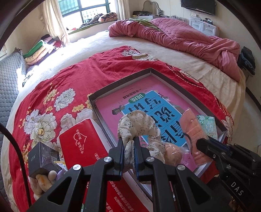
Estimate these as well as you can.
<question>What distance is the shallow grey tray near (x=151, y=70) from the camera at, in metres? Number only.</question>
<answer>0.311</answer>
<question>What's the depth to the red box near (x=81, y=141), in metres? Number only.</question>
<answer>0.129</answer>
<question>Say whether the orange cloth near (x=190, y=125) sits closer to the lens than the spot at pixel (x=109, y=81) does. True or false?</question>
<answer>True</answer>
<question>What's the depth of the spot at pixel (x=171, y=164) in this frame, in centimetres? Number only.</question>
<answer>12.5</answer>
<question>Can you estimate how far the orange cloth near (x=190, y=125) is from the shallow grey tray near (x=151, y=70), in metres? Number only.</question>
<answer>0.236</answer>
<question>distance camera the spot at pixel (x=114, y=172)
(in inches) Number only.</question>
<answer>2.7</answer>
